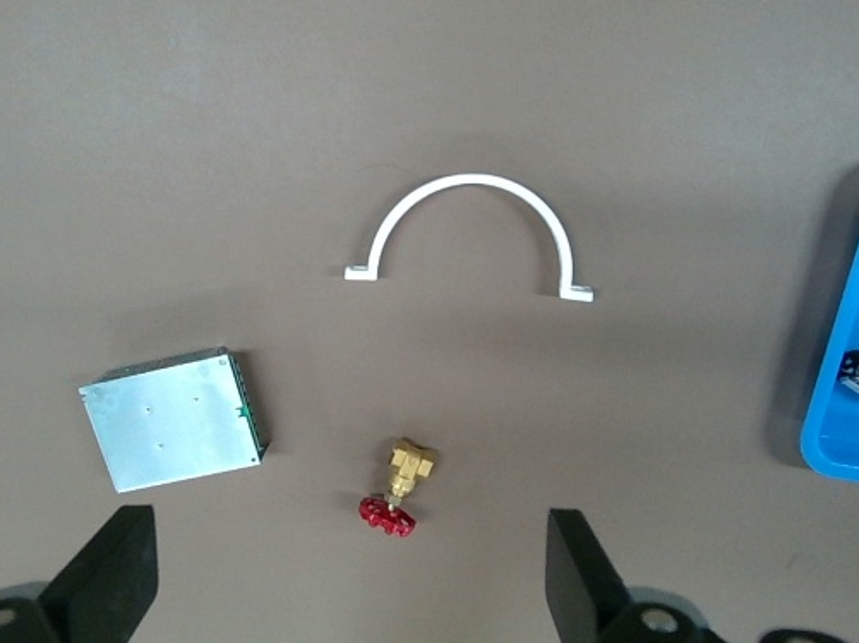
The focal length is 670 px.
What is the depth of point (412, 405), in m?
0.575
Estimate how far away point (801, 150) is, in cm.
52.1
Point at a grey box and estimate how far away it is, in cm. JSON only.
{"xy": [172, 419], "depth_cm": 54.3}
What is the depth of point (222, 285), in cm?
55.8
